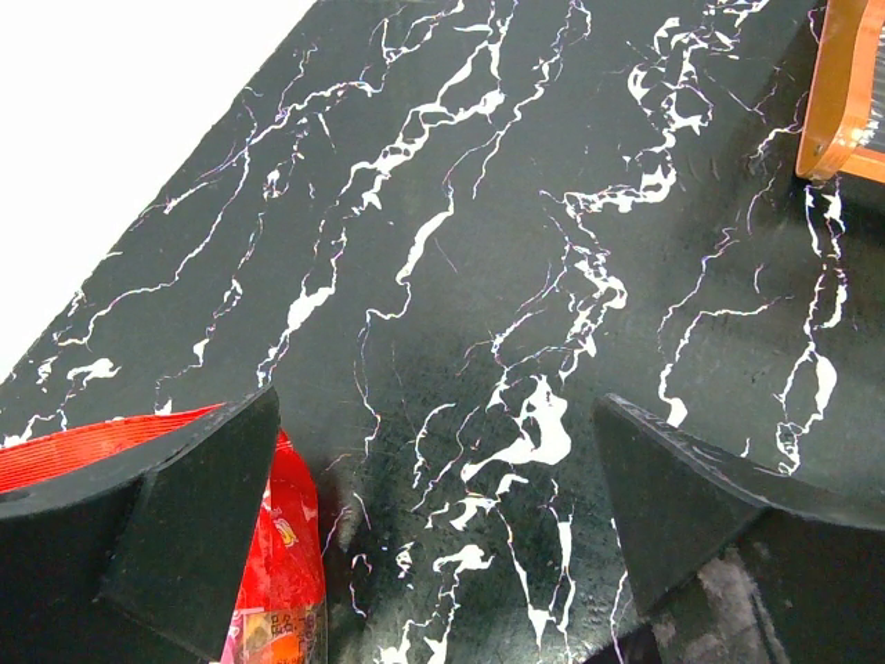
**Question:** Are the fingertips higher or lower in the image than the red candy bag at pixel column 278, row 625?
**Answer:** The fingertips are higher in the image.

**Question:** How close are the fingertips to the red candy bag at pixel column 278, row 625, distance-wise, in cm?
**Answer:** About 8.2 cm straight-line.

